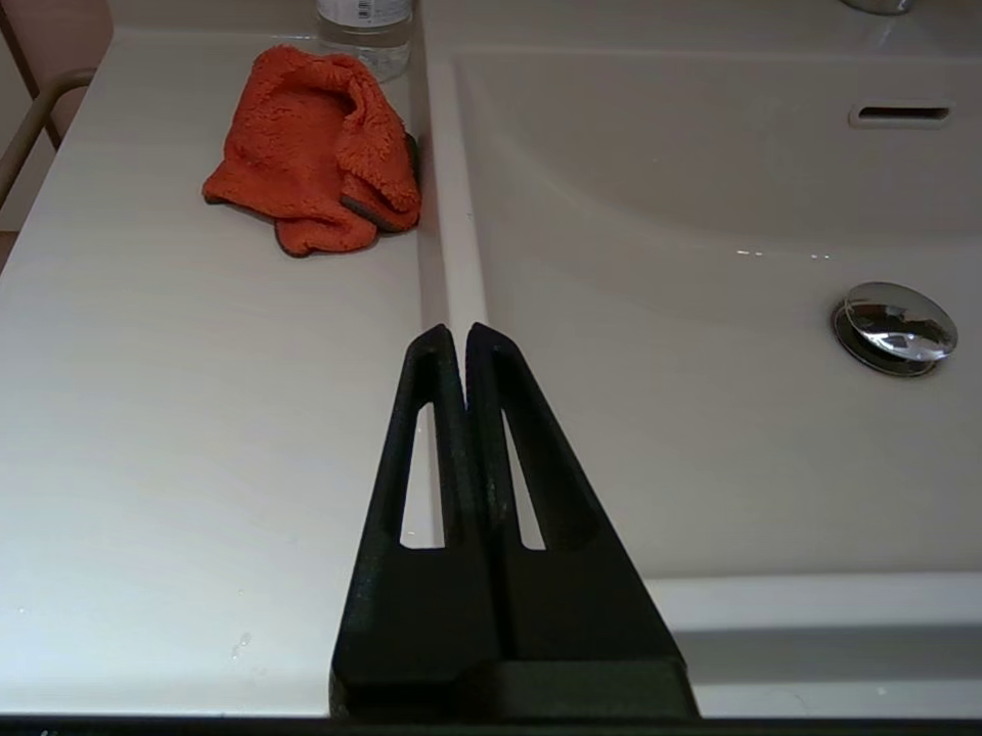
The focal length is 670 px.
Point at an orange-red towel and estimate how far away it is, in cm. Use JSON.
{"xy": [315, 167], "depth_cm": 36.1}
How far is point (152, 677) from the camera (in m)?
0.230
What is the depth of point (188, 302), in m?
0.340
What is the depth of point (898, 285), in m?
0.431
